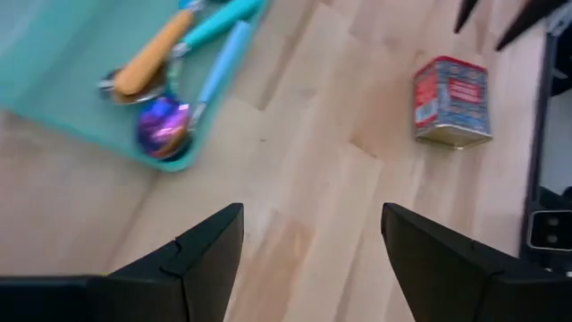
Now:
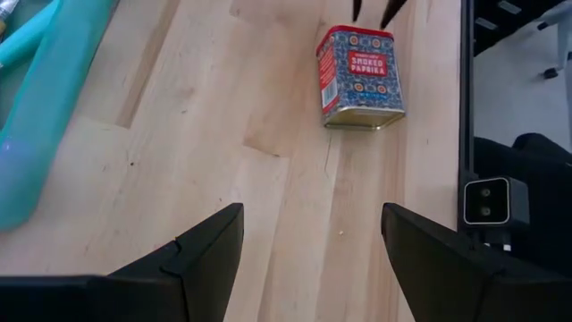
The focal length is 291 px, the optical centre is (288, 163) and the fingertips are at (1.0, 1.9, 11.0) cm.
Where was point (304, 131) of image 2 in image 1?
[397, 140]
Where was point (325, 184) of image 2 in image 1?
[409, 189]
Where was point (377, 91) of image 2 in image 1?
[470, 115]
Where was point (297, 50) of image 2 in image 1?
[397, 72]
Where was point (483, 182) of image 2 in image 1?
[550, 212]
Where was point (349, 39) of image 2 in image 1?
[450, 69]
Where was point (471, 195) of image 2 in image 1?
[538, 223]
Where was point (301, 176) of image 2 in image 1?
[391, 178]
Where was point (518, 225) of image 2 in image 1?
out of view
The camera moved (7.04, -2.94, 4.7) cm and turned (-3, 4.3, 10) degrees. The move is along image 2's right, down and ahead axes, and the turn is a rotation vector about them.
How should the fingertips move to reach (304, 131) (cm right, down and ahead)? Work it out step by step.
In image 1: (397, 140)
Lens distortion: small
Corrected for the turn = (397, 140) rotated by (3, -4.3, -10) degrees = (367, 109)
Shift in x = 367 − 304 = 63 px
Pixels from centre = 367 − 288 = 79 px
Depth = (focal length × move right − pixels from centre × move ahead) ÷ shift = (291 × 7.04 − 79 × 4.7) ÷ 63 = (2048.64 − 371.3) ÷ 63 = 1677.34 ÷ 63 = 26.6 cm
Right of the camera = (x − centre x) × depth ÷ focal length = (304 − 288) × 26.6 ÷ 291 = 1.5 cm
Down from the camera = (y − centre y) × depth ÷ focal length = (131 − 163) × 26.6 ÷ 291 = -2.9 cm
From the fingertips = (right, down, depth) − fingertips = (1.5, -2.9, 26.6) − (1.0, 1.9, 11.0) = (0.5, -4.8, 15.6) cm
Between the fingers? no
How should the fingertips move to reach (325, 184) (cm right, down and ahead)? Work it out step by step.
In image 1: (409, 189)
Lens distortion: small
Corrected for the turn = (409, 189) rotated by (3, -4.3, -10) degrees = (385, 154)
Shift in x = 385 − 325 = 60 px
Pixels from centre = 385 − 288 = 97 px
Depth = (focal length × move right − pixels from centre × move ahead) ÷ shift = (291 × 7.04 − 97 × 4.7) ÷ 60 = (2048.64 − 455.9) ÷ 60 = 1592.74 ÷ 60 = 26.5 cm
Right of the camera = (x − centre x) × depth ÷ focal length = (325 − 288) × 26.5 ÷ 291 = 3.4 cm
Down from the camera = (y − centre y) × depth ÷ focal length = (184 − 163) × 26.5 ÷ 291 = 1.9 cm
From the fingertips = (right, down, depth) − fingertips = (3.4, 1.9, 26.5) − (1.0, 1.9, 11.0) = (2.4, 0.0, 15.5) cm
Between the fingers? no
